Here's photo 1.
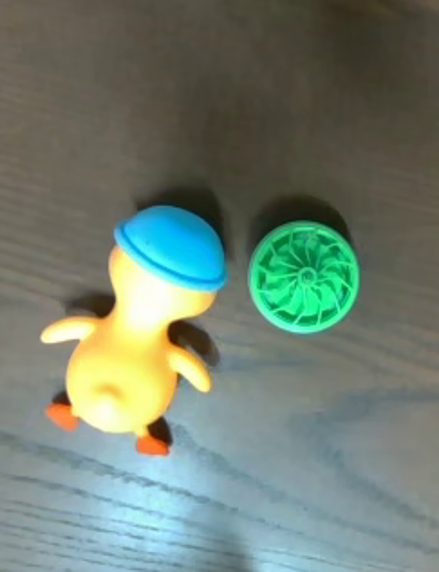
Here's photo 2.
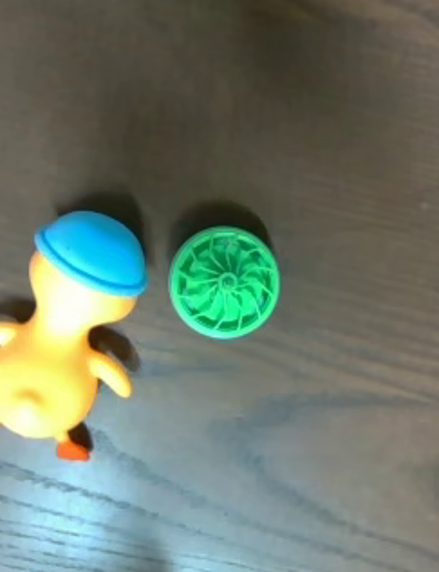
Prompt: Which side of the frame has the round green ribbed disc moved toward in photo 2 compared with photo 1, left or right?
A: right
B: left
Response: B: left

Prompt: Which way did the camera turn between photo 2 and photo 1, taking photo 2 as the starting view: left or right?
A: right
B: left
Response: B: left

